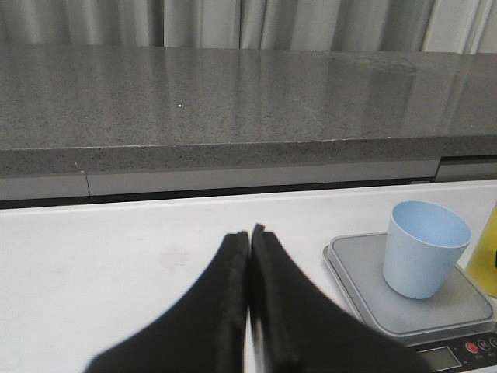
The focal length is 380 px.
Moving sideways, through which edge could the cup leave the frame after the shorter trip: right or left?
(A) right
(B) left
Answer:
(A)
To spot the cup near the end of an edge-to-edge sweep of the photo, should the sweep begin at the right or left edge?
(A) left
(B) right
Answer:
(A)
